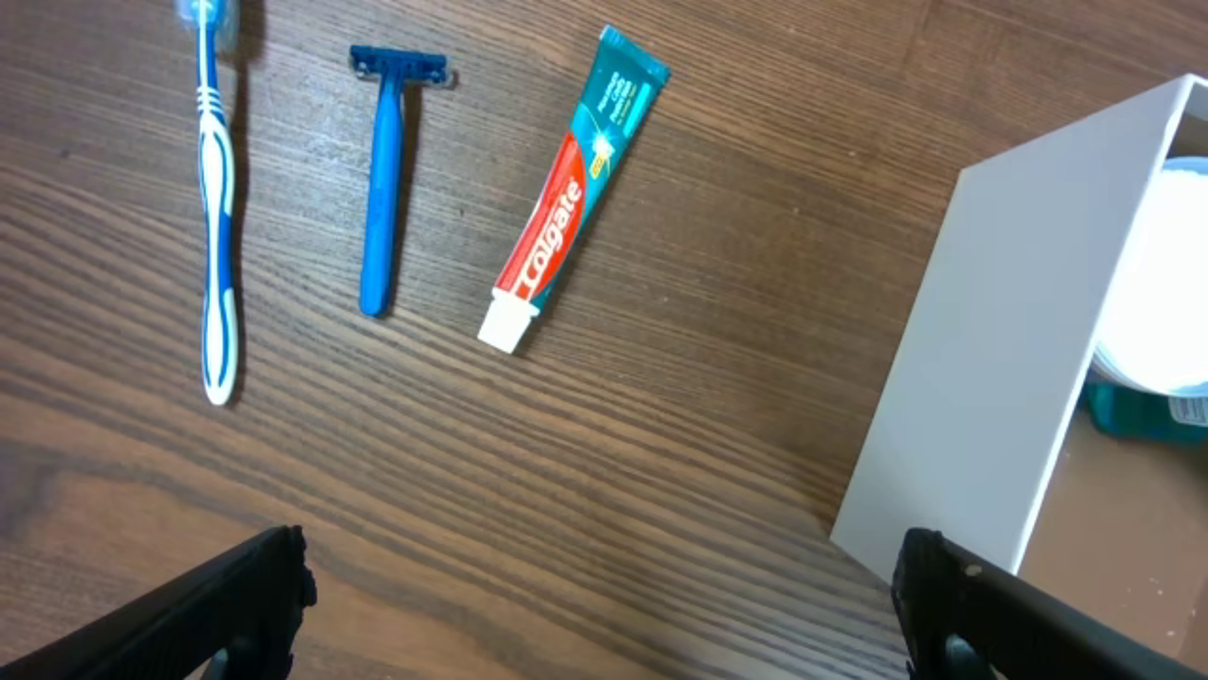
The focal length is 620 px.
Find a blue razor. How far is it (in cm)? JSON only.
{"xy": [401, 67], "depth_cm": 25.6}
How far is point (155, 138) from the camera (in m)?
0.26
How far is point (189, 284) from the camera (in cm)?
26.1
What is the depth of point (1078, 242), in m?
0.20
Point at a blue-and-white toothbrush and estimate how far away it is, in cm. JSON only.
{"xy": [219, 333], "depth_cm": 25.5}
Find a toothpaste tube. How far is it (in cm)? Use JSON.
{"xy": [627, 78], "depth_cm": 26.2}
